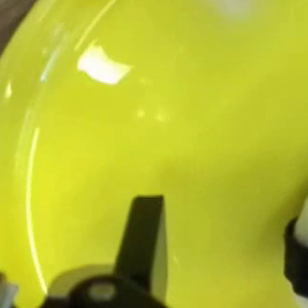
how far is the point at (150, 267) from the point at (113, 218) in real life
(in mm) A rough figure will do. 69
What is the depth value of the point at (179, 198), in mm? A rough figure will do. 193
Find out if the point at (38, 128) is farther than 310 millimeters from the camera no
How far away does the point at (113, 218) sit from the point where this was shot, in mm? A rough figure will do. 194
Looking at this photo, what's the depth of the point at (150, 267), in mm? A rough figure will do. 125
What depth does the camera see the point at (291, 107) at, in mm? A rough figure will do. 183
what is distance of the point at (38, 1) to the camera
(in mm) A rough figure will do. 161
